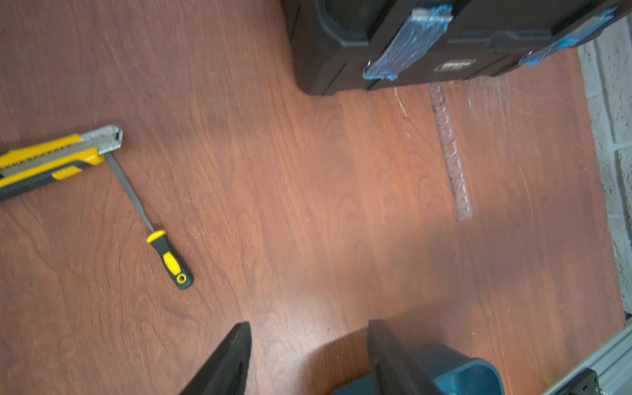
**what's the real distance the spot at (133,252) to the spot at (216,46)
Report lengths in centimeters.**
23.5 centimeters or so.

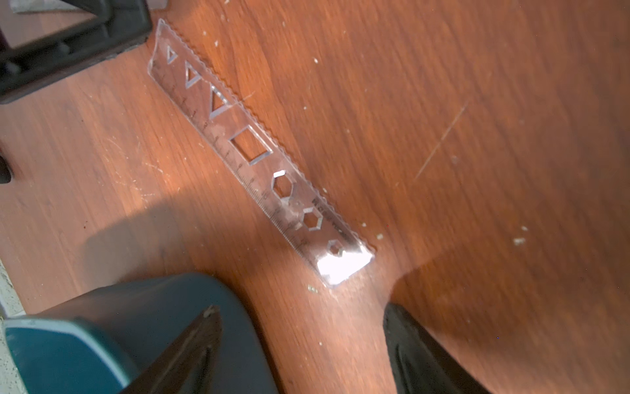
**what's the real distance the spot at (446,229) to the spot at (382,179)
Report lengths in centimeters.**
3.0 centimeters or so.

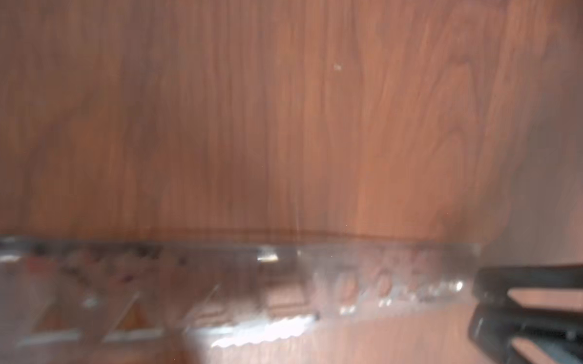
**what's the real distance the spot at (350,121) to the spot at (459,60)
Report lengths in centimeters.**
5.7 centimeters or so.

